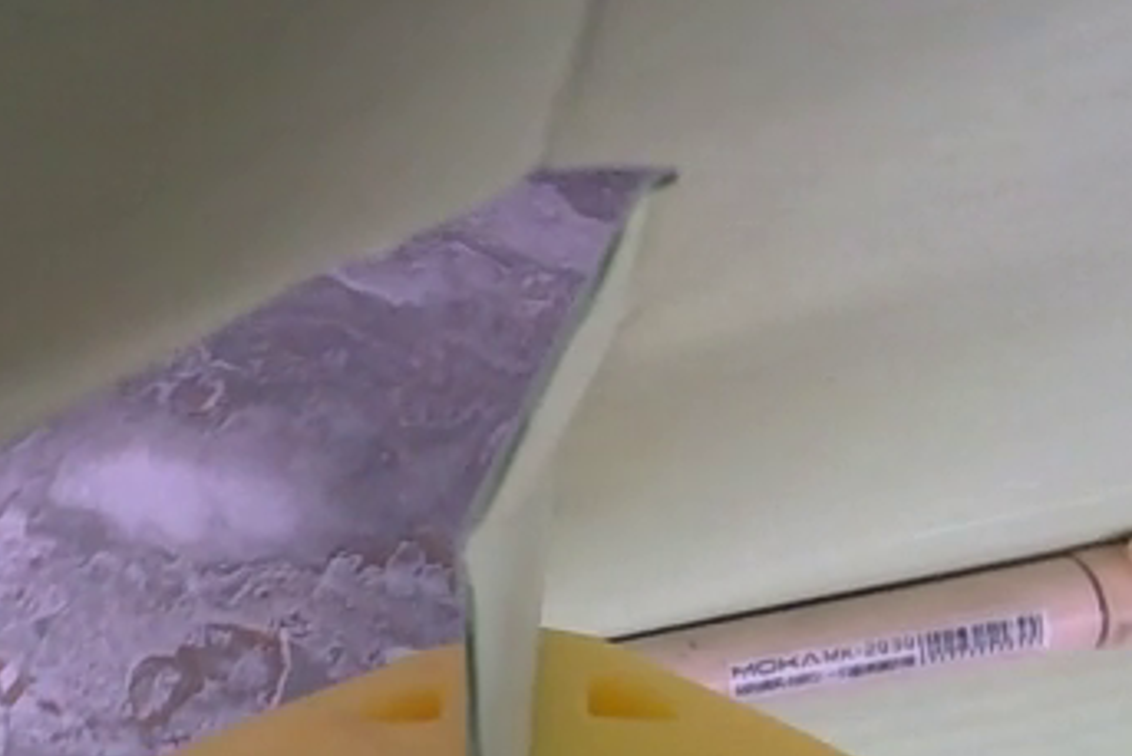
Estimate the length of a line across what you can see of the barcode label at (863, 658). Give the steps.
Physical size: about 4.1 cm
Opposite edges: (729, 681), (1045, 629)
Size in the image = sqrt((1045 - 729)^2 + (681 - 629)^2) = 320 px
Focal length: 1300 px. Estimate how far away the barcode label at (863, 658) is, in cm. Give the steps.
Distance from the camera = focal length * physical size / size in the image = 1300 * 4.1 / 320 = 16.7 cm
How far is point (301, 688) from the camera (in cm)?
17.8
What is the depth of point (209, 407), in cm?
18.5
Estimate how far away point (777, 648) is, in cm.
16.8
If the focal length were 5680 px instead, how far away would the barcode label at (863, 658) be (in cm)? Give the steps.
Distance from the camera = focal length * physical size / size in the image = 5680 * 4.1 / 320 = 72.8 cm
